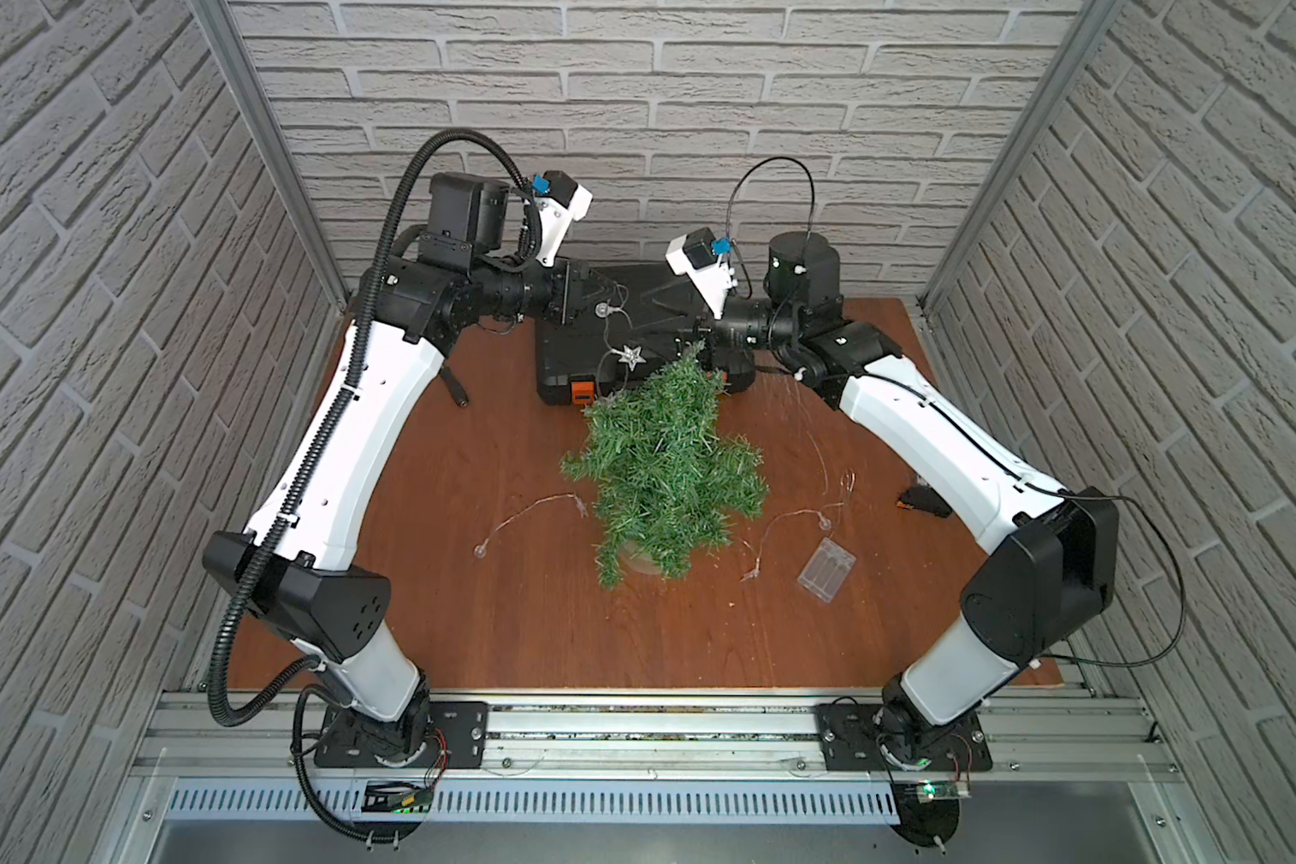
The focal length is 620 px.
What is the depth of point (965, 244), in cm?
112.8
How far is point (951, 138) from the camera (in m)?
1.006
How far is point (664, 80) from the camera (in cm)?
93.4
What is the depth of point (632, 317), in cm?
73.6
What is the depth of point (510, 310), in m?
0.585
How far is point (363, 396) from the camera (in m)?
0.457
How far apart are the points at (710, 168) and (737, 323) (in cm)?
48.4
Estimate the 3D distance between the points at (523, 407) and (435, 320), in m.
0.598
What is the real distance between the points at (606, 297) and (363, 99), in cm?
57.2
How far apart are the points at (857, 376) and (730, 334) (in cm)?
14.7
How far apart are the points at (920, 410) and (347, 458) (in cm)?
46.5
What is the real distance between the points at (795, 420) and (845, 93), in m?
0.523
